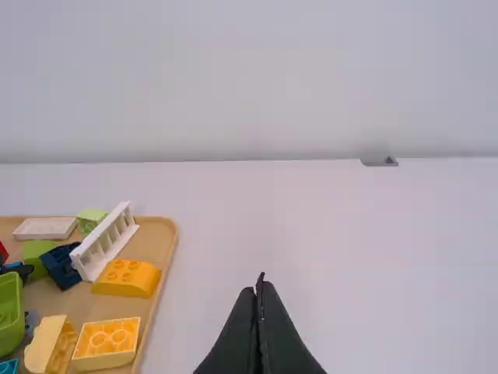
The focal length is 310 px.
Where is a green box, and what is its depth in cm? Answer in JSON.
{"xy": [11, 284], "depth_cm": 27.2}
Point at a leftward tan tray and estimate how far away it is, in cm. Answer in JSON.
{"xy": [152, 245], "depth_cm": 37.4}
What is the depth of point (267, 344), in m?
0.061
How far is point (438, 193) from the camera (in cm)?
47.9
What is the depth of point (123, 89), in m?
0.517
